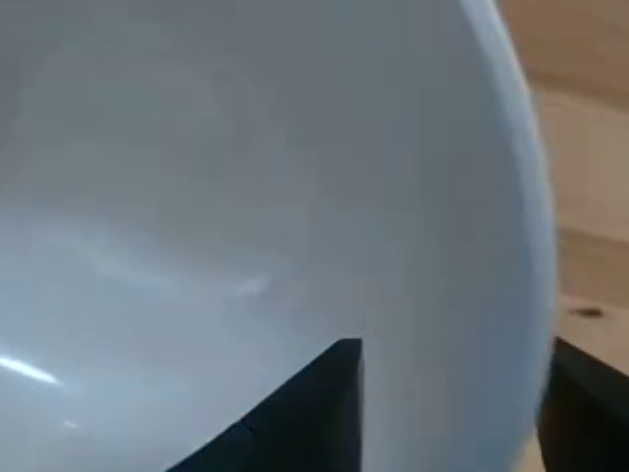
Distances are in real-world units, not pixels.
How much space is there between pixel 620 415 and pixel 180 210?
107mm

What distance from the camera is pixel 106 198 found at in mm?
153

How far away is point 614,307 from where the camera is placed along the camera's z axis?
152 mm

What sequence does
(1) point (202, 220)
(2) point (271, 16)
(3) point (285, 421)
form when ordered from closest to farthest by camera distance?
1. (3) point (285, 421)
2. (2) point (271, 16)
3. (1) point (202, 220)

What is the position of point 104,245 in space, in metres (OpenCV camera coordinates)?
(-0.048, 0.002, 0.157)

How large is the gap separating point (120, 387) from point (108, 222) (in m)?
0.04

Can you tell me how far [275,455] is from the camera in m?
0.07

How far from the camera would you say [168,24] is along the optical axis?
0.445 ft

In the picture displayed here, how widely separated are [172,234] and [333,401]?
3.27 inches

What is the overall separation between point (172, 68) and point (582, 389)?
103 millimetres

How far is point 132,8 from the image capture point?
13.6cm

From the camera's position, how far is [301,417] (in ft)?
0.25

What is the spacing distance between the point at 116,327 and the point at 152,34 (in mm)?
68

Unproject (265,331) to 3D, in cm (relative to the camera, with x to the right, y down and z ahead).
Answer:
(-1.1, 2.3, 15.4)

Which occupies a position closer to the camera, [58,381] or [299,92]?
[299,92]

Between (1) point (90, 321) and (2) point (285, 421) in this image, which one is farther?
(1) point (90, 321)

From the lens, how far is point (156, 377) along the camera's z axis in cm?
16.1

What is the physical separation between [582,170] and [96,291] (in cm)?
11.7

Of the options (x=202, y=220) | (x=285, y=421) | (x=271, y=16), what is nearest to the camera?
(x=285, y=421)

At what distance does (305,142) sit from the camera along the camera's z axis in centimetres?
13.7

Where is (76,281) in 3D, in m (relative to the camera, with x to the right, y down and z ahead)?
(-0.055, 0.011, 0.159)

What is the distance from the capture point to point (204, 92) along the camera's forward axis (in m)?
0.14
